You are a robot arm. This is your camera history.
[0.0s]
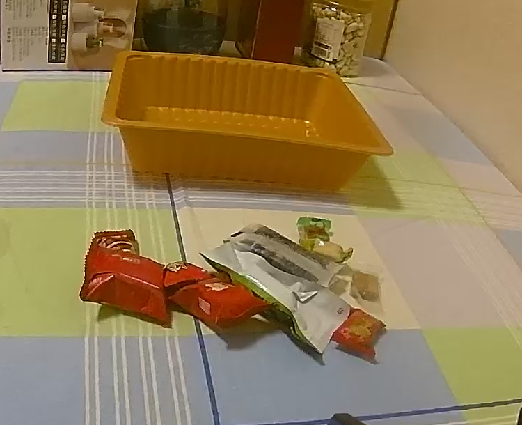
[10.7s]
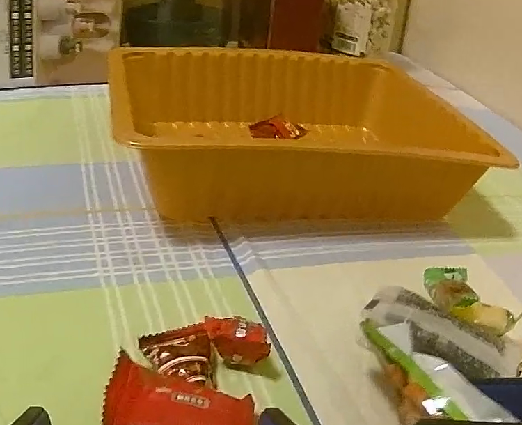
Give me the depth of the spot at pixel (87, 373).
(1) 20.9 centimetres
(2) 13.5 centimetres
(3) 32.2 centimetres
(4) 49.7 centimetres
1
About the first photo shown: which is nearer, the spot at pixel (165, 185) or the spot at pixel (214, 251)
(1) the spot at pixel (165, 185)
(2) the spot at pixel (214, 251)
2
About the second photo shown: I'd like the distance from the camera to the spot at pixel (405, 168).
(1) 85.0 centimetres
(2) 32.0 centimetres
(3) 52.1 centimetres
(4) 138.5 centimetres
2
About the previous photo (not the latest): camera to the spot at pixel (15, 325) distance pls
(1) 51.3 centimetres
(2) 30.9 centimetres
2
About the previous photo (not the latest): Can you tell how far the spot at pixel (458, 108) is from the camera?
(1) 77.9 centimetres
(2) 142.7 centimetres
1
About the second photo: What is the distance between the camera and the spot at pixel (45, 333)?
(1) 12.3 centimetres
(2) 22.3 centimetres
2
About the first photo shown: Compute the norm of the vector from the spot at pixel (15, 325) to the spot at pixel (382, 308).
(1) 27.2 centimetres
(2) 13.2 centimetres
1
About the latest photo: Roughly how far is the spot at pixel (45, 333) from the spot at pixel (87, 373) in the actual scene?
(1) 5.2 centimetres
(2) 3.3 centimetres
2
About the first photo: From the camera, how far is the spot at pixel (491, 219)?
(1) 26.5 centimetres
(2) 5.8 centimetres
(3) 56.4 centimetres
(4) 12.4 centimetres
3
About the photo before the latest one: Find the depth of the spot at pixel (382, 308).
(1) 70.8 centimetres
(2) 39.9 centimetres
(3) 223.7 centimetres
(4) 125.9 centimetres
2
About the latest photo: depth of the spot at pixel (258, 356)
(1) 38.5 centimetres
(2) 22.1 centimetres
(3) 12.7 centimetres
2
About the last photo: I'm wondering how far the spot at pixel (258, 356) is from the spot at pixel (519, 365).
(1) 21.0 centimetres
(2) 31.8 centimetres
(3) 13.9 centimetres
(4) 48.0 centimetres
3
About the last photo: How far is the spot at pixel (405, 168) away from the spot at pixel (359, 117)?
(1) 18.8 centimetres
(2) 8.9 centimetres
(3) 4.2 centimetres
1
